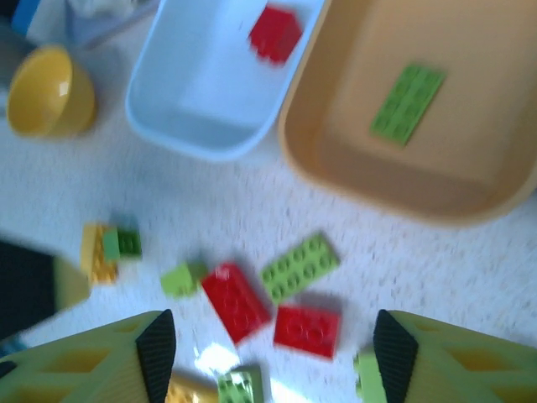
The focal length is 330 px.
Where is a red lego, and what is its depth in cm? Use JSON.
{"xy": [306, 330], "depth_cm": 24.9}
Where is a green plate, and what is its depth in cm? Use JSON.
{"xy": [299, 267], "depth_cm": 27.3}
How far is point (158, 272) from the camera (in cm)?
33.6
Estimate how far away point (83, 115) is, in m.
0.38
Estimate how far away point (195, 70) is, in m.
0.36
